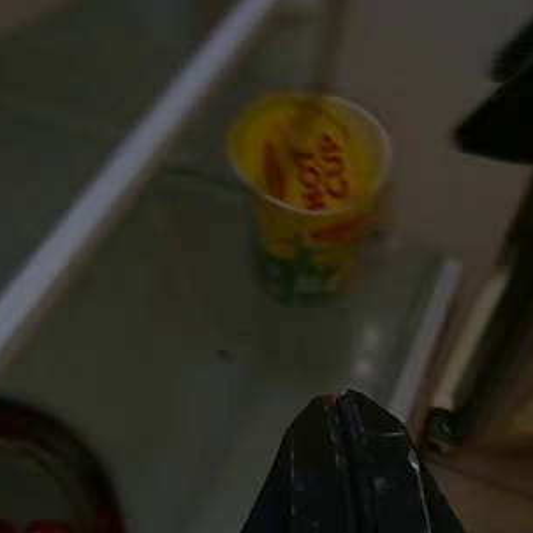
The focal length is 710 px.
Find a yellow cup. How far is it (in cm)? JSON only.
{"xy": [312, 155], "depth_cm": 36.4}
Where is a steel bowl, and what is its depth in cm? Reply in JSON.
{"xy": [14, 472], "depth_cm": 32.0}
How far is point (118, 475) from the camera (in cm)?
37.4
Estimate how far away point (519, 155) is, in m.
0.154
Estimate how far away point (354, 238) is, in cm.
37.2
